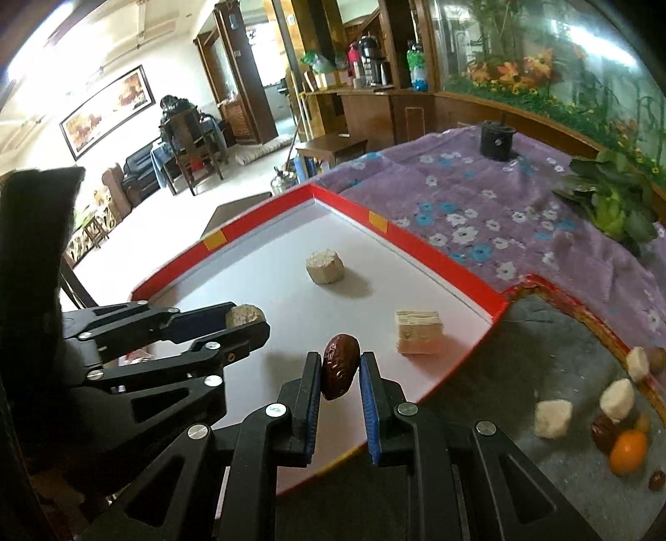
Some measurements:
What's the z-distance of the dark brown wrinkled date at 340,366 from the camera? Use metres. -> The dark brown wrinkled date at 340,366 lies at roughly 0.112 m from the camera.
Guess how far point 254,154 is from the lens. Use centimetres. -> The camera sees point 254,154 at a depth of 274.7 cm.
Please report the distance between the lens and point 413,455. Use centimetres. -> From the lens, point 413,455 is about 5.8 cm away.
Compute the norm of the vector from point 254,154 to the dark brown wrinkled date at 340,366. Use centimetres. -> The distance of point 254,154 from the dark brown wrinkled date at 340,366 is about 335.4 cm.
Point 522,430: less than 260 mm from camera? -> yes
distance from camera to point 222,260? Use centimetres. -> In this image, the depth of point 222,260 is roughly 26.7 cm.
